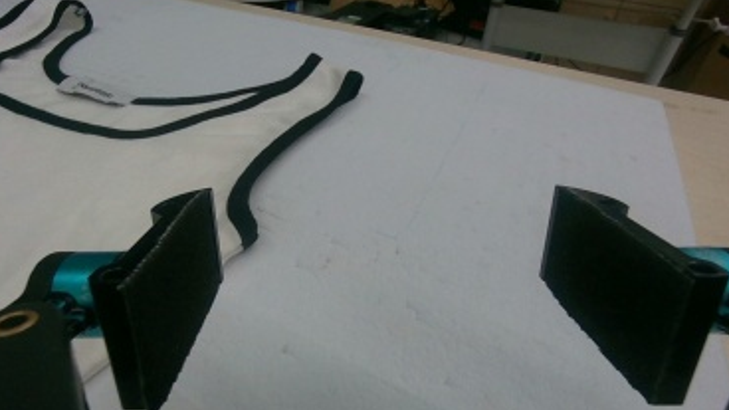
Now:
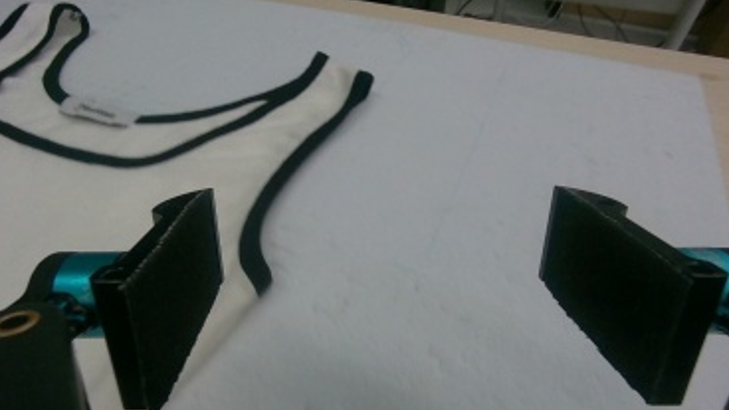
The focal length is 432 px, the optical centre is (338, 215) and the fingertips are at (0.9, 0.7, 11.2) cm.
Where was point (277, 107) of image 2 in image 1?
[269, 98]
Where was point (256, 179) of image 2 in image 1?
[247, 153]
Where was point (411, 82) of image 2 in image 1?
[398, 87]
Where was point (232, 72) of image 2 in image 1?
[228, 68]
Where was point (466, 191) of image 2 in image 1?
[446, 176]
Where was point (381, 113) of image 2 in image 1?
[368, 110]
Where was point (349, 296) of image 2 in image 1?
[332, 255]
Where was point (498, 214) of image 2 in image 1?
[475, 197]
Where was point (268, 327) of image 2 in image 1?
[252, 277]
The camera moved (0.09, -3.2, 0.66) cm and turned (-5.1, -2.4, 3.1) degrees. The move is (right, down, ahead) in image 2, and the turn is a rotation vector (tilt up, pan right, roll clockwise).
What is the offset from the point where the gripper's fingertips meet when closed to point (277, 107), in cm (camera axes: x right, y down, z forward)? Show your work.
In image 1: (269, 98)
Lens distortion: small
Without the rotation = (269, 98) rotated by (5.1, 2.4, -3.1) degrees = (278, 60)
Shift in y = 60 - 107 = -47 px
Pixels from centre = 60 - 215 = -155 px
Depth = (focal length * move down - pixels from centre * move ahead) / shift = (432 * (-3.2) - (-155) * 0.66) / (-47) = (-1382.4 - (-102.3)) / (-47) = -1280.1 / (-47) = 27.2 cm
Right of the camera = (x - centre x) * depth / focal length = (277 - 338) * 27.2 / 432 = -3.8 cm
Down from the camera = (y - centre y) * depth / focal length = (107 - 215) * 27.2 / 432 = -6.8 cm
From the fingertips = (right, down, depth) - fingertips = (-3.8, -6.8, 27.2) - (0.9, 0.7, 11.2) = (-4.7, -7.5, 16.0) cm
Between the fingers? no
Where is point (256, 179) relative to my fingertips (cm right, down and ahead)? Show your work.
In image 1: (247, 153)
Lens distortion: small
Without the rotation = (247, 153) rotated by (5.1, 2.4, -3.1) degrees = (260, 118)
Shift in y = 118 - 179 = -61 px
Pixels from centre = 118 - 215 = -97 px
Depth = (focal length * move down - pixels from centre * move ahead) / shift = (432 * (-3.2) - (-97) * 0.66) / (-61) = (-1382.4 - (-64.02)) / (-61) = -1318.38 / (-61) = 21.6 cm
Right of the camera = (x - centre x) * depth / focal length = (256 - 338) * 21.6 / 432 = -4.1 cm
Down from the camera = (y - centre y) * depth / focal length = (179 - 215) * 21.6 / 432 = -1.8 cm
From the fingertips = (right, down, depth) - fingertips = (-4.1, -1.8, 21.6) - (0.9, 0.7, 11.2) = (-5.0, -2.5, 10.4) cm
Between the fingers? no
